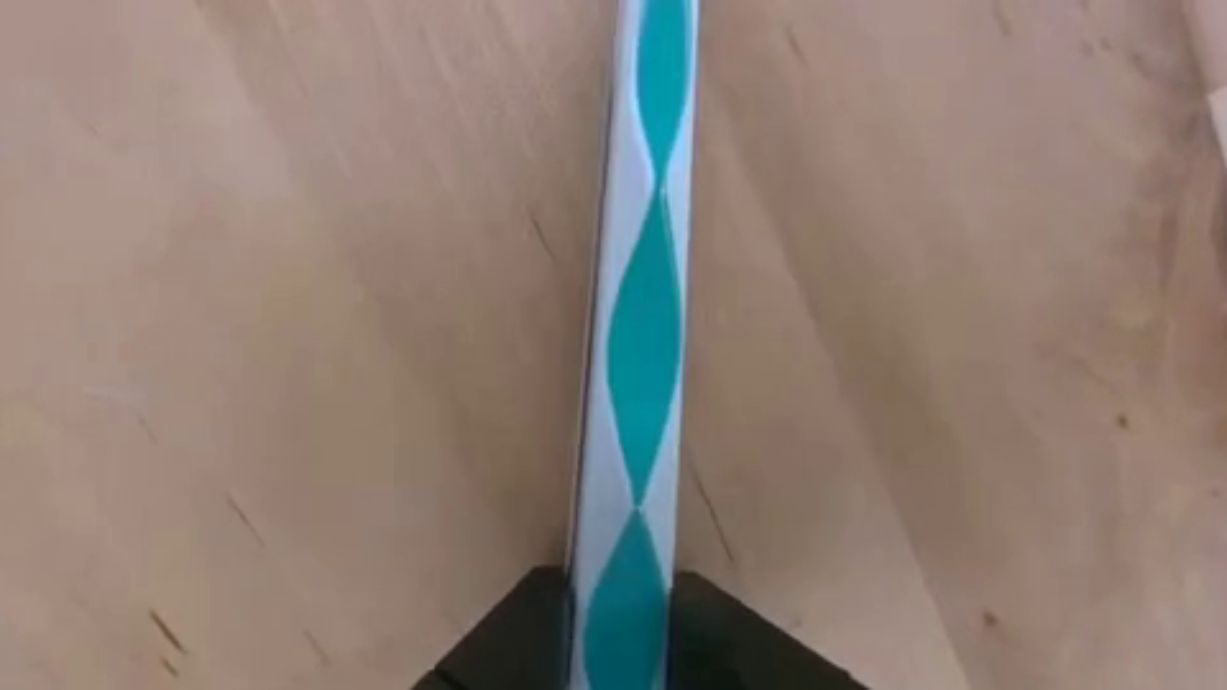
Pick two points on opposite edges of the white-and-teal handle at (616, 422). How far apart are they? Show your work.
True span: about 1.1 cm
Opposite edges: (583, 421), (677, 426)
Apparent span = sqrt((677 - 583)^2 + (426 - 421)^2) = 94 px
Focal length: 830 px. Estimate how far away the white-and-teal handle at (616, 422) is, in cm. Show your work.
Distance = focal length * true span / apparent span = 830 * 1.1 / 94 = 9.7 cm
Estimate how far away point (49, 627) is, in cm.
11.6
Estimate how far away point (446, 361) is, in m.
0.099
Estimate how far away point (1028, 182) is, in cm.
8.8
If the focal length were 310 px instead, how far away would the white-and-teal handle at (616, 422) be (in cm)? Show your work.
Distance = focal length * true span / apparent span = 310 * 1.1 / 94 = 3.6 cm
